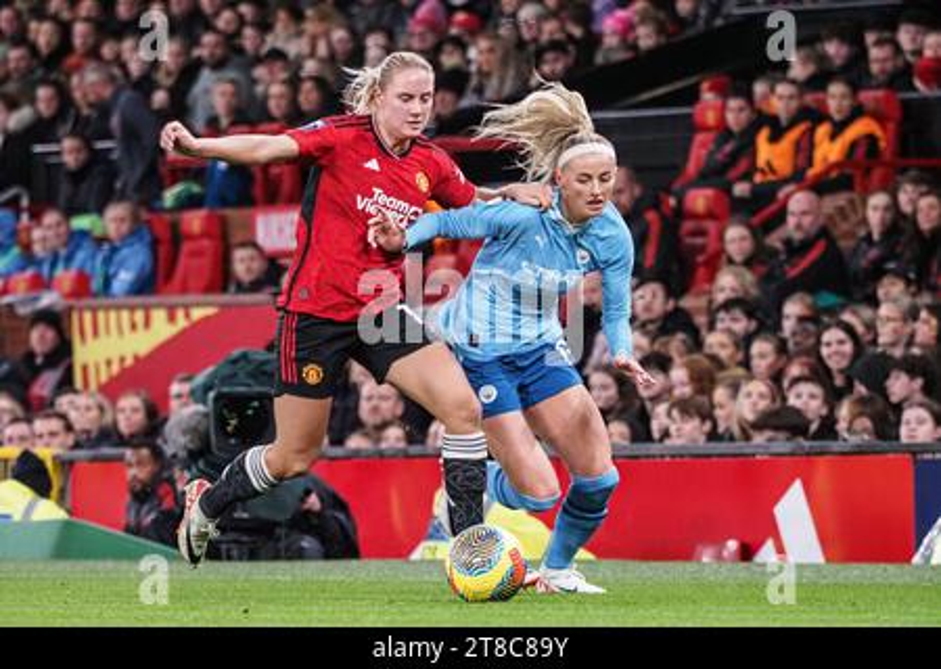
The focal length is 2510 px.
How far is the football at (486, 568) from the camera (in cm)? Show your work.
Opposite edges: (444, 563), (527, 563)
True span ~ 31.9 cm
Apparent span = 527 - 444 = 83 px
Distance from the camera = focal length * true span / apparent span = 2510 * 31.9 / 83 = 964.7 cm
